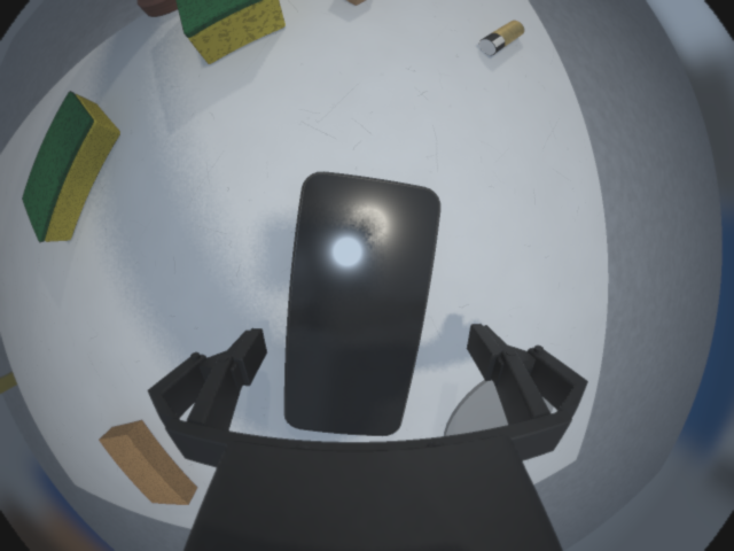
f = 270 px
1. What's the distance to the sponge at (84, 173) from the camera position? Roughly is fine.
4 in
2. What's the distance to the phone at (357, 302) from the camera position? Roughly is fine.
6 in
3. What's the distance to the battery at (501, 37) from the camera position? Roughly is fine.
5 in
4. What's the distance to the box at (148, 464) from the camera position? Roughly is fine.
5 in
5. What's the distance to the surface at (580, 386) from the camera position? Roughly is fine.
3 in
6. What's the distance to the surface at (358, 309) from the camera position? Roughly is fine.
6 in
